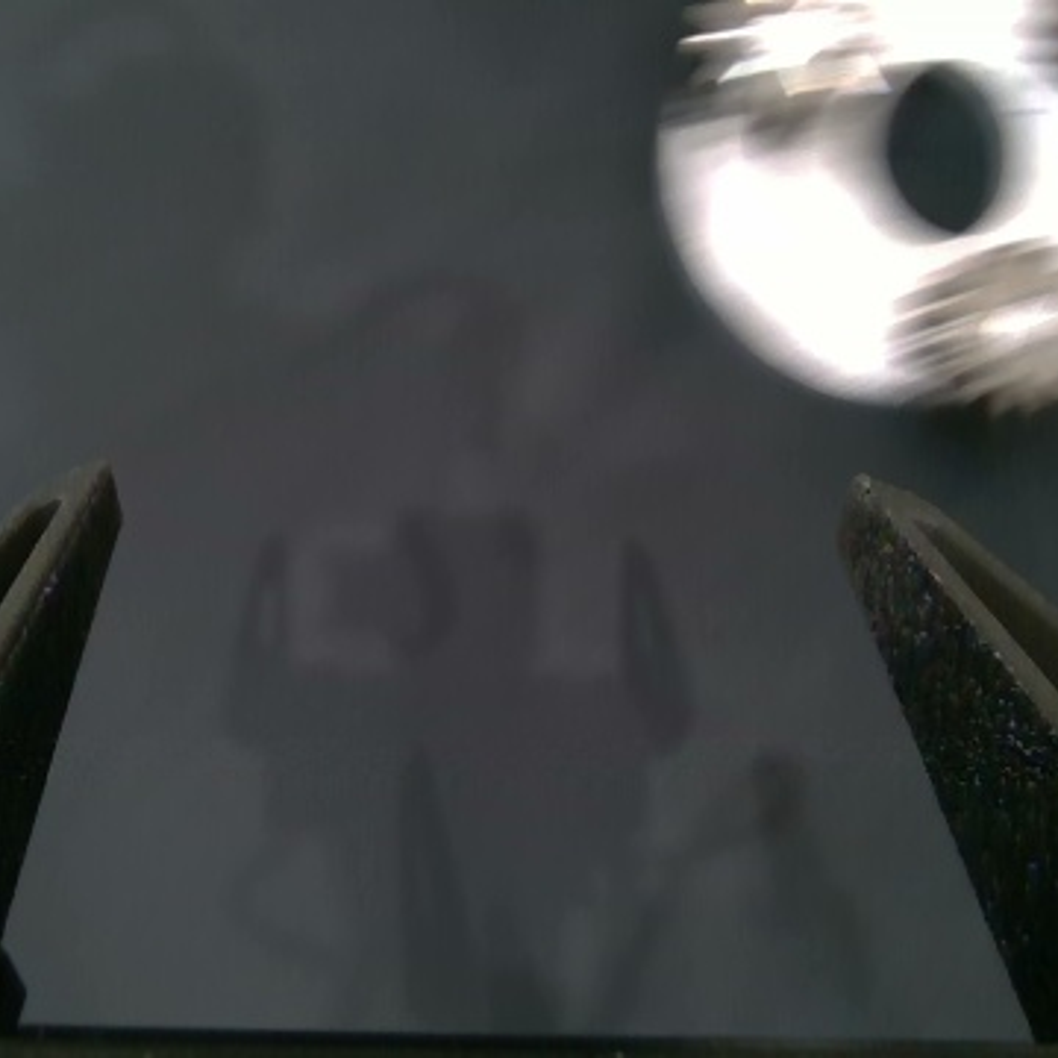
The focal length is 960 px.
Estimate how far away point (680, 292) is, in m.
0.269
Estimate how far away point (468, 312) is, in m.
0.269
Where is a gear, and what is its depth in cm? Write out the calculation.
Location: (1009, 342)
Endpoints: (971, 256), (1036, 411)
Apparent size = sqrt((1036 - 971)^2 + (411 - 256)^2) = 168 px
Actual size ≈ 4.8 cm
Depth = focal length * actual size / apparent size = 960 * 4.8 / 168 = 27.4 cm
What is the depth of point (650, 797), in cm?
27.3
